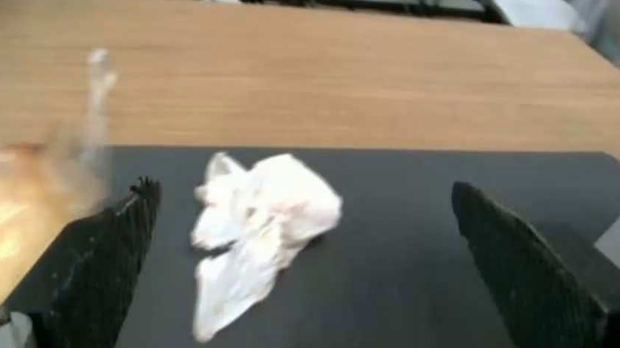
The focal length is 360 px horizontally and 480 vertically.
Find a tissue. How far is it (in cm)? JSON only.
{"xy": [260, 222], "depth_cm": 21.7}
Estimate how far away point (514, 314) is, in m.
0.10
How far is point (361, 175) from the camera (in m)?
0.29
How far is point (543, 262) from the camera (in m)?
0.09
